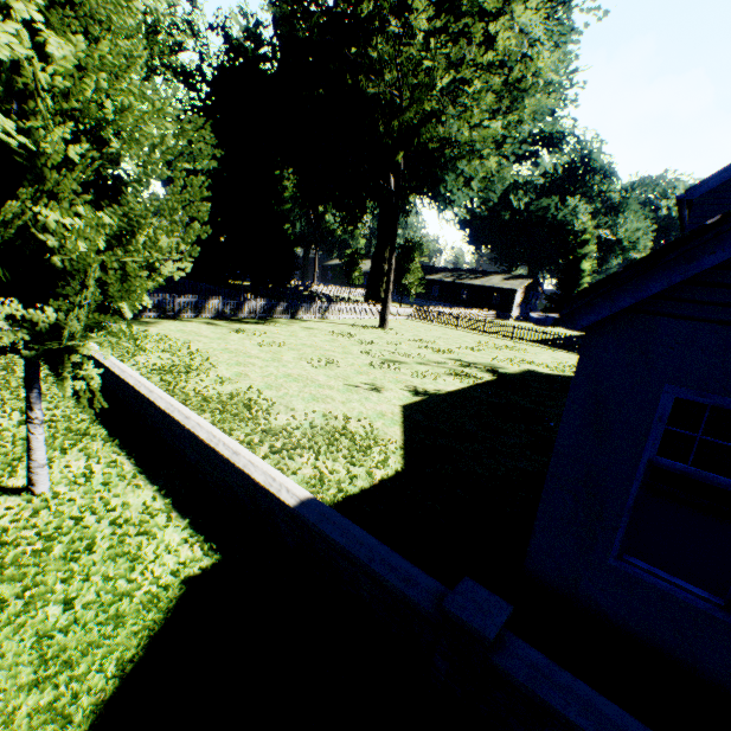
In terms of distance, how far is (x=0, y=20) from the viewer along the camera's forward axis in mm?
3104

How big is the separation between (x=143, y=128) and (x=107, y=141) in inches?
31.1

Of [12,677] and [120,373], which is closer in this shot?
[12,677]

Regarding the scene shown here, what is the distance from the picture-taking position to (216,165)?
5040mm

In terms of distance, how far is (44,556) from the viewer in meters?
4.19

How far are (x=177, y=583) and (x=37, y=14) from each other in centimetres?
563

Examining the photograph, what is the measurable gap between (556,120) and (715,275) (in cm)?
5311

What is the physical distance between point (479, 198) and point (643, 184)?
50.5 meters

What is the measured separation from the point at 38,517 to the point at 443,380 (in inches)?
483

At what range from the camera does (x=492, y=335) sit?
32275 mm

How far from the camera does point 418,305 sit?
204ft

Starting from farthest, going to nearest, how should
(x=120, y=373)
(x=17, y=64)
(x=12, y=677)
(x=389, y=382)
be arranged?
(x=389, y=382), (x=120, y=373), (x=17, y=64), (x=12, y=677)

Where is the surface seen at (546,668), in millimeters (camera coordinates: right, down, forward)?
(1354, 2272, 2863)

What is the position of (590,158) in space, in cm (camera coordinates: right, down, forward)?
(3636, -3362, 6146)

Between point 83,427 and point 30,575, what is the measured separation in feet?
12.7

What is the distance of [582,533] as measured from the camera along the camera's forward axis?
4378 mm

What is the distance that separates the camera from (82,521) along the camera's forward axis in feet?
16.0

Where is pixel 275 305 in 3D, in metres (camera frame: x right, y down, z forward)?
(-5.97, -3.99, 24.89)

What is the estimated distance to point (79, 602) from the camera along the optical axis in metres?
3.79

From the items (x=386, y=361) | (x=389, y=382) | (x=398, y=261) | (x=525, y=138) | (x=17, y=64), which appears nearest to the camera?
(x=17, y=64)

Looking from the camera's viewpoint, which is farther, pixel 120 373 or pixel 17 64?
pixel 120 373

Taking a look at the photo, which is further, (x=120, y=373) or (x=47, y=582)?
(x=120, y=373)

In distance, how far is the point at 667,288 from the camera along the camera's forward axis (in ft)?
11.3
